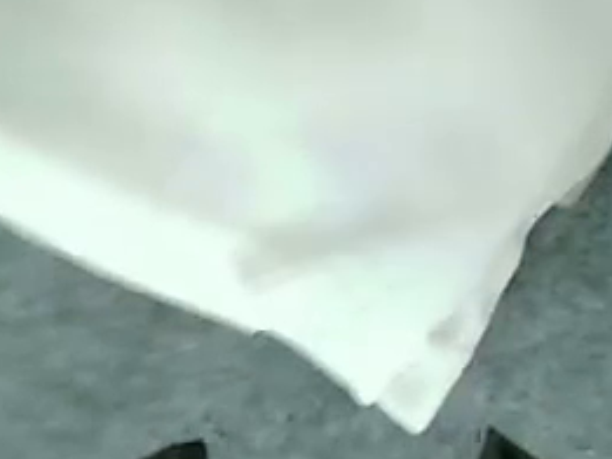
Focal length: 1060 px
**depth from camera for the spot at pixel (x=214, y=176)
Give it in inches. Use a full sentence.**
Relative to the camera, the spot at pixel (x=214, y=176) sits at a depth of 6.3 inches.

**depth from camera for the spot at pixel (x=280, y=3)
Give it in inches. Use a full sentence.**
Relative to the camera, the spot at pixel (x=280, y=3) sits at a depth of 6.2 inches.

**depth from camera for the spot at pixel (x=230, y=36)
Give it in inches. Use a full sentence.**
Relative to the camera, the spot at pixel (x=230, y=36) sits at a depth of 6.2 inches.

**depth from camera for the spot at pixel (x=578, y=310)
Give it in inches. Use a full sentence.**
Relative to the camera, the spot at pixel (x=578, y=310) sits at a depth of 7.6 inches.

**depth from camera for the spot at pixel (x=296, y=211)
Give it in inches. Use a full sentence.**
Relative to the camera, the spot at pixel (x=296, y=211) sits at a depth of 6.4 inches.

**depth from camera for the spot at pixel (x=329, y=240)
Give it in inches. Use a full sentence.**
Relative to the camera, the spot at pixel (x=329, y=240) sits at a depth of 6.4 inches.

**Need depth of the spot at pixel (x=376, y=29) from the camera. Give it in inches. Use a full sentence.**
In this image, the depth of the spot at pixel (x=376, y=29) is roughly 6.2 inches.

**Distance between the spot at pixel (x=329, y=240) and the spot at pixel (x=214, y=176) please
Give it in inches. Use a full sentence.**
The distance from the spot at pixel (x=329, y=240) to the spot at pixel (x=214, y=176) is 0.8 inches.

